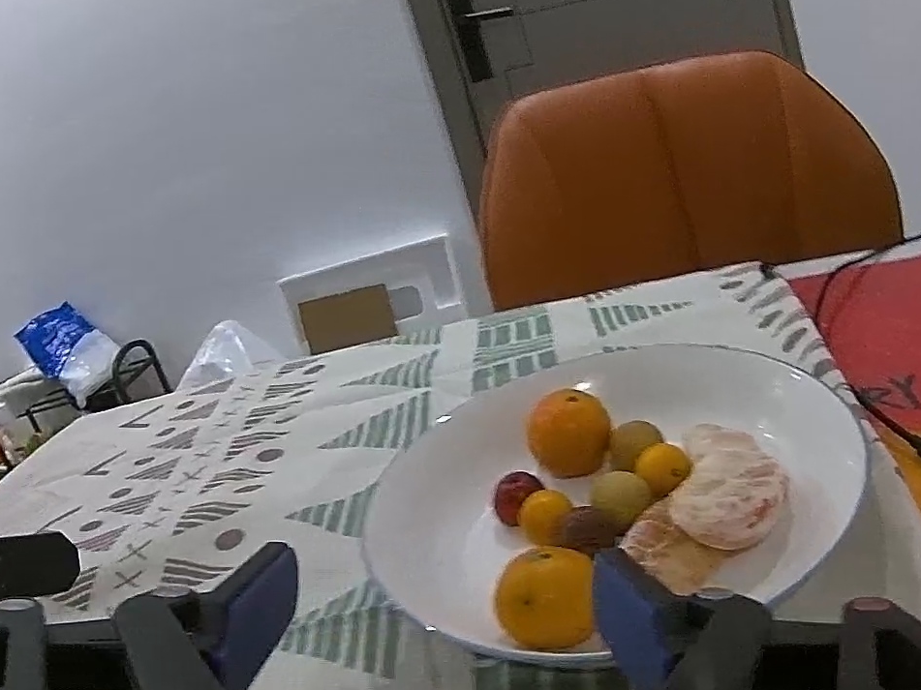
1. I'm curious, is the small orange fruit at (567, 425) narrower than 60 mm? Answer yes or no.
Yes
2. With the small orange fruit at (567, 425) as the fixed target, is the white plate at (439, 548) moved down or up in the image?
up
